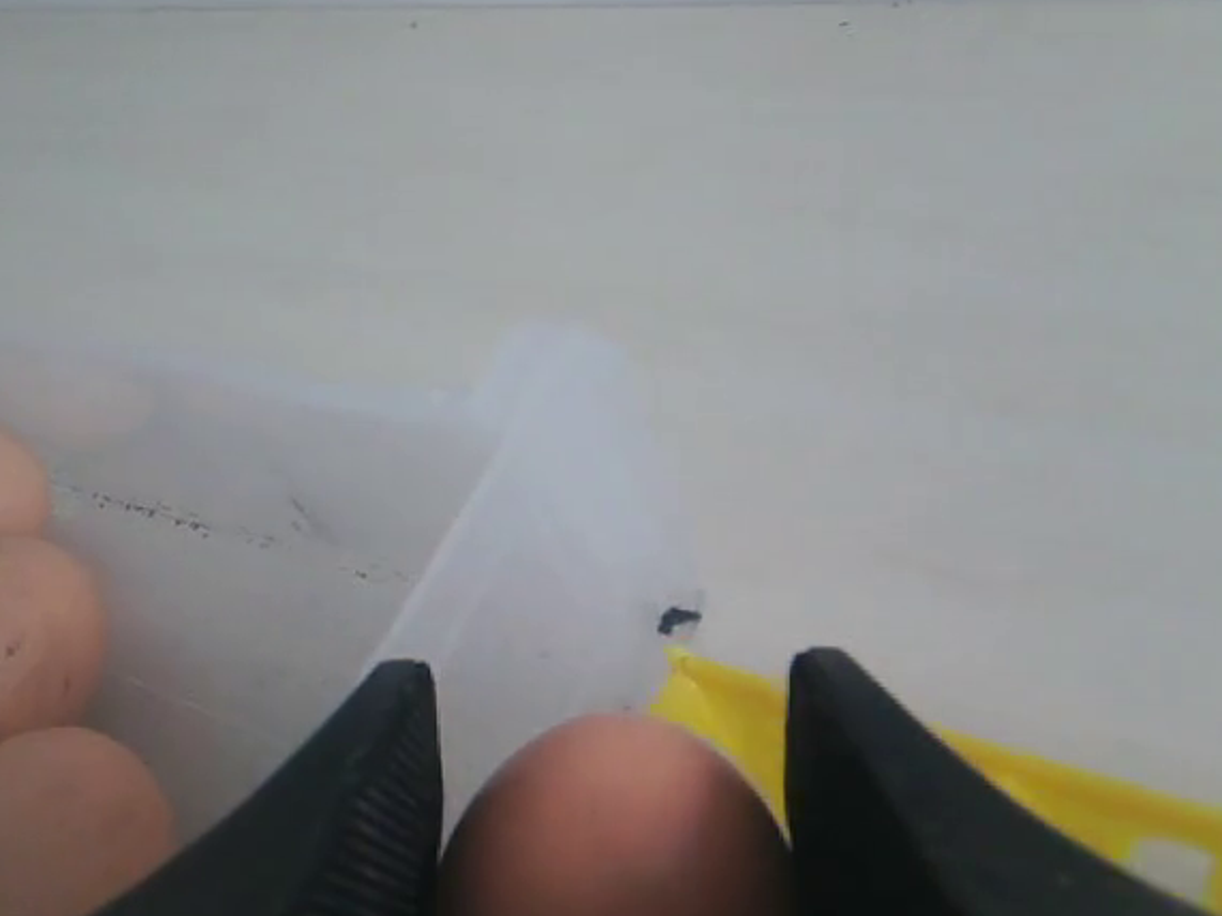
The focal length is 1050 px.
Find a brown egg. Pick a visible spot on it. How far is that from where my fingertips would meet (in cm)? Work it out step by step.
Where the fingertips would meet: pixel (610, 736), depth ≈ 12.0 cm
Brown egg: pixel (615, 865), depth ≈ 8.7 cm
Forward = object depth - fingertip depth = 8.7 - 12.0 = -3.3 cm
Right of the fingertips ≈ 0.0 cm
Down from the fingertips ≈ 0.1 cm
Total distance = √(forward² + right² + down²) = √((-3.3)² + 0.0² + 0.1²) = 3.3 cm
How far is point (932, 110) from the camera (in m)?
0.297
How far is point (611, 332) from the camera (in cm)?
27.0
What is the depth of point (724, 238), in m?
0.283
